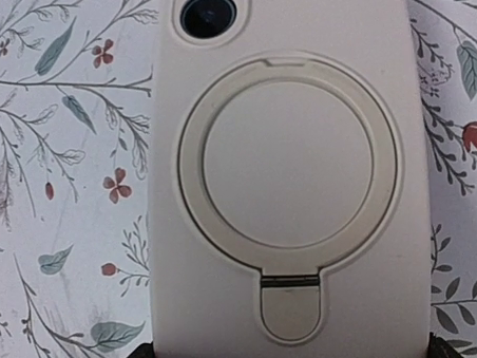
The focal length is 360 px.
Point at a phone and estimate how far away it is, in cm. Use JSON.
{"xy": [289, 224], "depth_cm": 8.7}
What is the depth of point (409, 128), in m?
0.091
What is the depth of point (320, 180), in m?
0.089
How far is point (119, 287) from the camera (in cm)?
13.6
